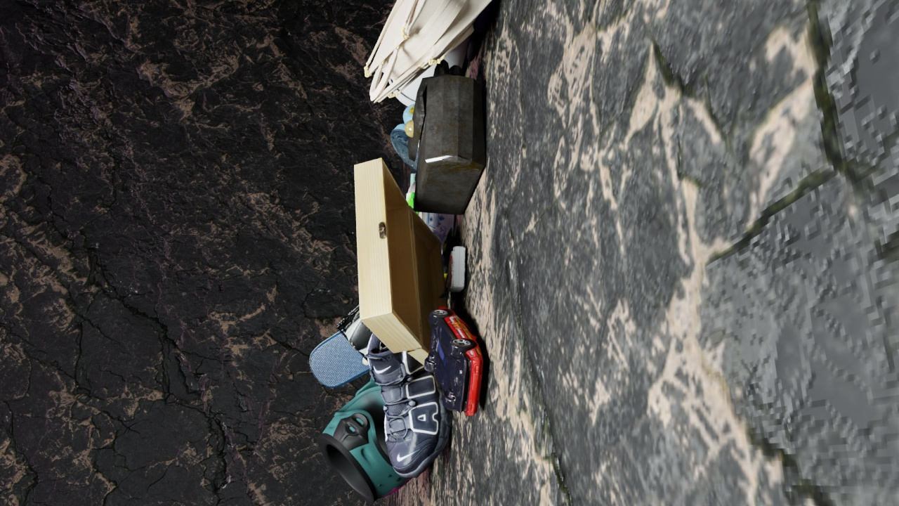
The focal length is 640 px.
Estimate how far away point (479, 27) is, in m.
0.915
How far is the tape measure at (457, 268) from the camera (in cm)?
95.5
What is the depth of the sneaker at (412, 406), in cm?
96.9
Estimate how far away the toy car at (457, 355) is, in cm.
80.6
